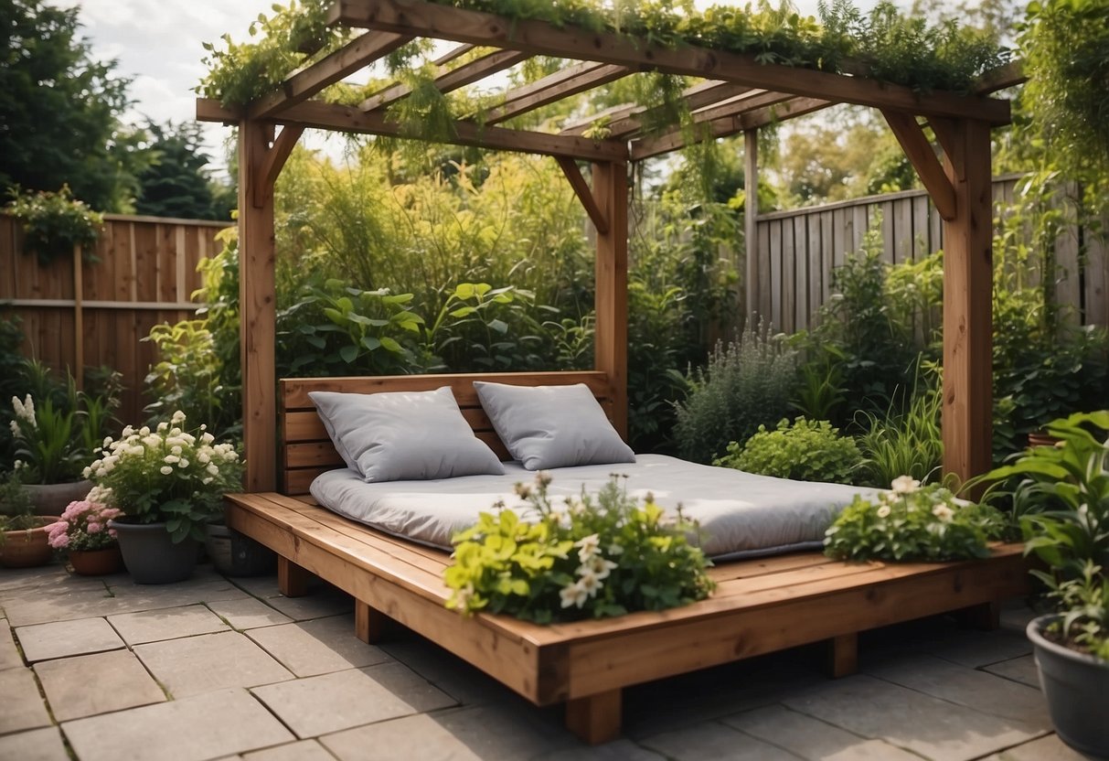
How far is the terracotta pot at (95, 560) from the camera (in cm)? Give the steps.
Opposite edges: (69, 565), (121, 557)
Real span ≈ 24.1 cm
Span in the image = √((121 - 69)² + (565 - 557)²) = 53 px
Focal length ≈ 1010 px
Depth = focal length × real span / span in the image = 1010 × 24.1 / 53 = 459.3 cm
